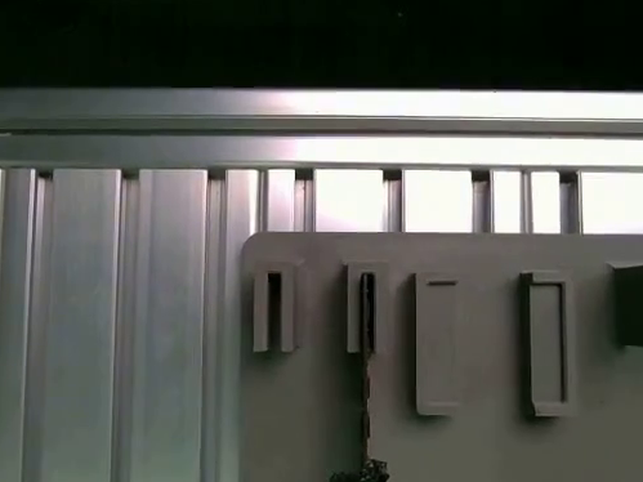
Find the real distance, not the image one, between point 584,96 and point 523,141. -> About 35 millimeters, straight-line.
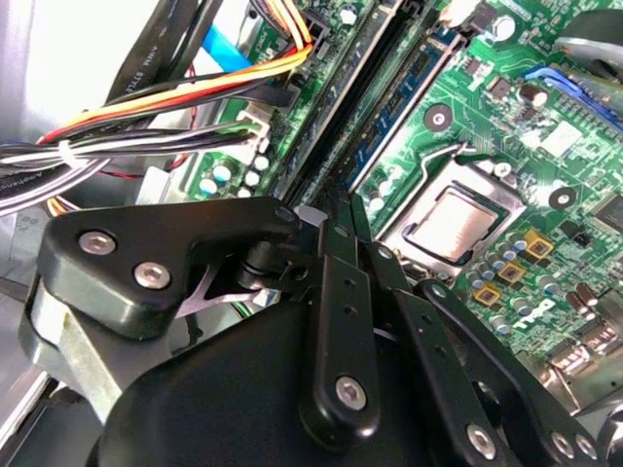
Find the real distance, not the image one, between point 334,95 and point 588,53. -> About 80 millimeters, straight-line.
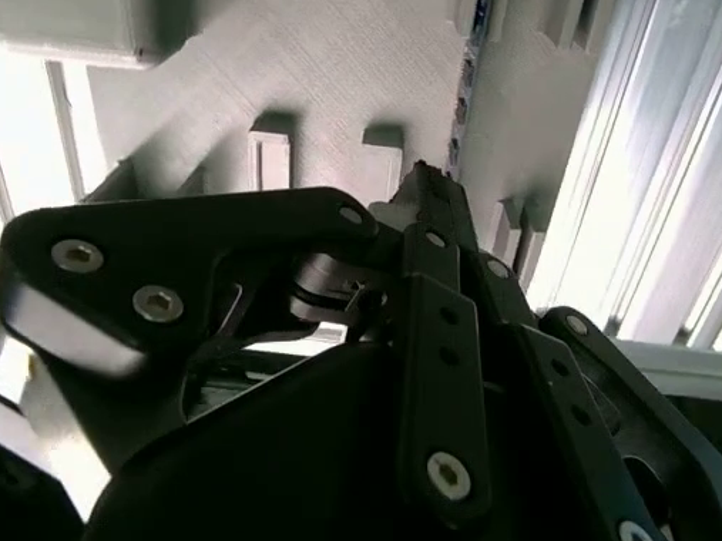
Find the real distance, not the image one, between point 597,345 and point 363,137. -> About 147 millimeters, straight-line.
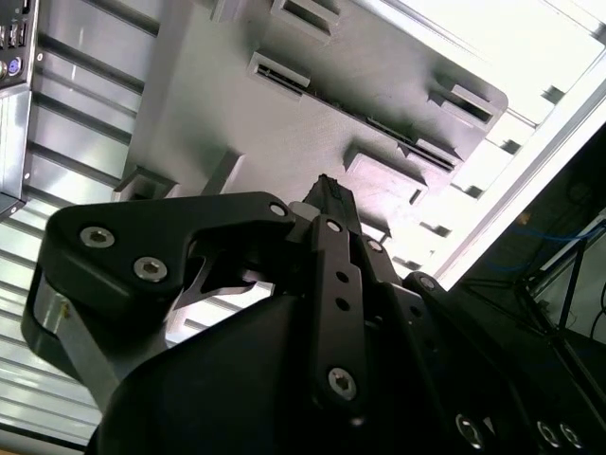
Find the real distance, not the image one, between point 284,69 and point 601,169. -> About 1262 millimeters, straight-line.
